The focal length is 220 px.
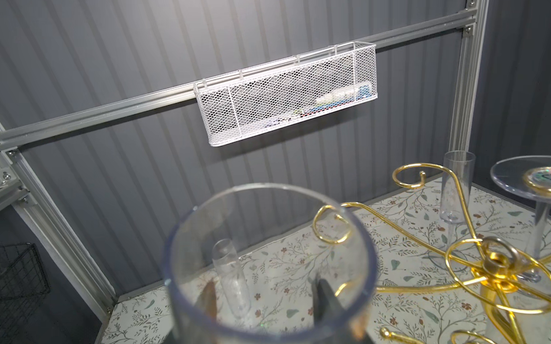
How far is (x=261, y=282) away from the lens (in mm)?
80

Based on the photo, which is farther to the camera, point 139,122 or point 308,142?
point 308,142

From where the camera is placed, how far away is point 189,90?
1.640ft

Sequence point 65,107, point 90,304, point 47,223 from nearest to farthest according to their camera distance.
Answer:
point 65,107 < point 47,223 < point 90,304

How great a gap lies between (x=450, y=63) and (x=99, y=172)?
3.322ft

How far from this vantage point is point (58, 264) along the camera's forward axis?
1.736 ft

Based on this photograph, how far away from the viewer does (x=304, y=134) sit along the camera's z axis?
0.640 m

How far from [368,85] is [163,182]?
21.72 inches

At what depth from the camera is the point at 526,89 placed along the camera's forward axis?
594mm

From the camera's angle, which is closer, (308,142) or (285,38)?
(285,38)

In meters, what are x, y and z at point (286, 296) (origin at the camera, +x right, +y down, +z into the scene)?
(0.004, 0.042, 0.082)

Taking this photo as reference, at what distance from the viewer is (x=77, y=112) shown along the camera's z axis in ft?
1.533

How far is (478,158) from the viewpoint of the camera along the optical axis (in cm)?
76.0

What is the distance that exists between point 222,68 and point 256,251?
0.524 meters

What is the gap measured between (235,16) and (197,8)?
0.082 m

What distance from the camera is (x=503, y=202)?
25.38 inches

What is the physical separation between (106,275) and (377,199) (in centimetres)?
85.6

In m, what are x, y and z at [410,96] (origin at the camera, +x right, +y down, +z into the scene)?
(0.404, -0.215, 0.689)

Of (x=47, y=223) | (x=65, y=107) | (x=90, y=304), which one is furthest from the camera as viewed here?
(x=90, y=304)

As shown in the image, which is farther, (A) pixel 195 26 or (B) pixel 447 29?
(B) pixel 447 29

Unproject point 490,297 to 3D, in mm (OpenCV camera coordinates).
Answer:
(158, 86, 175)

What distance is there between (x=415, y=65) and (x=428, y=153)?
0.296 m

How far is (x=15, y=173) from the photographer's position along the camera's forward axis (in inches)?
17.84
